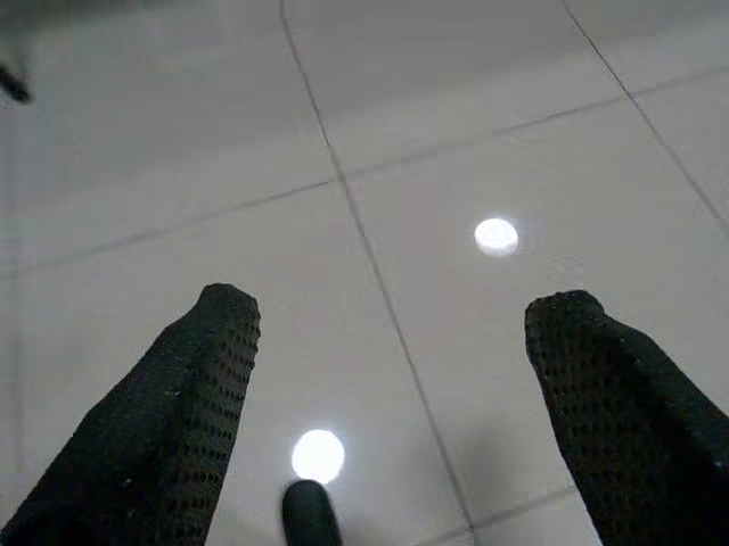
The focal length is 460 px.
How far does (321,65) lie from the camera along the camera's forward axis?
2.861ft

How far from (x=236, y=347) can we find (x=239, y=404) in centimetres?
1.1

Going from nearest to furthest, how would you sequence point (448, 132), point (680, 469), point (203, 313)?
point (680, 469), point (203, 313), point (448, 132)

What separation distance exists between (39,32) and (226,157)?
50.3 cm

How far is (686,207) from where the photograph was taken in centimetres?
77.1

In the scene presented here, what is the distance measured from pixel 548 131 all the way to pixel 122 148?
76.0cm

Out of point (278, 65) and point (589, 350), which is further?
point (278, 65)

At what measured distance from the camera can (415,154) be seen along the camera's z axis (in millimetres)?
801

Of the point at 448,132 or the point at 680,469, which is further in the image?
the point at 448,132

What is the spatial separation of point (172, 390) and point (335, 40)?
3.118 ft

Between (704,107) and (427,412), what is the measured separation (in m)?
0.744

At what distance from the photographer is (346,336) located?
2.212 feet

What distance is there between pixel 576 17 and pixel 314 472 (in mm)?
951

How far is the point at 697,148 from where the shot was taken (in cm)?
80.7

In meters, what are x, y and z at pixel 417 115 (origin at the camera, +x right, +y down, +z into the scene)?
(0.091, -0.273, 0.830)

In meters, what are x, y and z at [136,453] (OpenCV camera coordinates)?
(-0.028, 0.022, 0.055)

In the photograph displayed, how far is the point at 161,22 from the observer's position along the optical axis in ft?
3.026

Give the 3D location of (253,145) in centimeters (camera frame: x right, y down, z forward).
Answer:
(-19.9, -21.6, 81.2)

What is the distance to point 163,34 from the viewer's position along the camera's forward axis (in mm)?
910

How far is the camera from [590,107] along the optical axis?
0.838 m

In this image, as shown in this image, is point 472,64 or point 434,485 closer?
point 434,485

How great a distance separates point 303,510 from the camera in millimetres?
577

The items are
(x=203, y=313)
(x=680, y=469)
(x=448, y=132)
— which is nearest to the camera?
(x=680, y=469)
